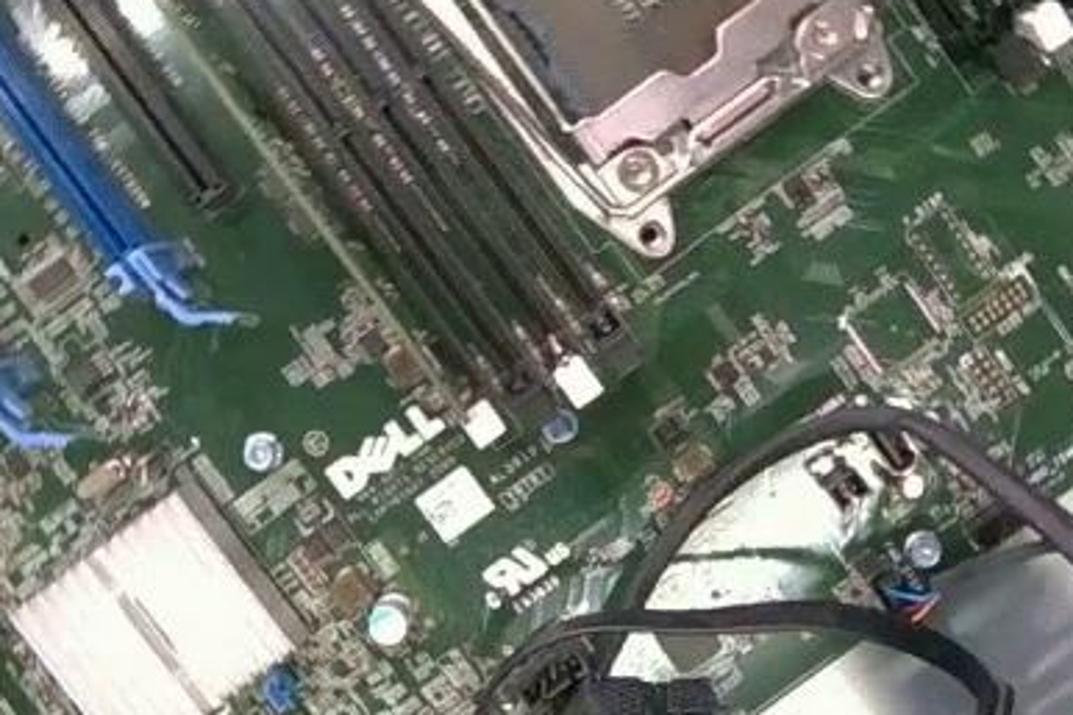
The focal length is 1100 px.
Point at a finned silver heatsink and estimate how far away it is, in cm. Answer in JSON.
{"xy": [151, 632], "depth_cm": 22.2}
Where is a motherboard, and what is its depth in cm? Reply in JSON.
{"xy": [337, 101], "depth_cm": 22.5}
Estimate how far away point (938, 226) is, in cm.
23.0
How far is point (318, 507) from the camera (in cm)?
23.2
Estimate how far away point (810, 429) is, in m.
0.221
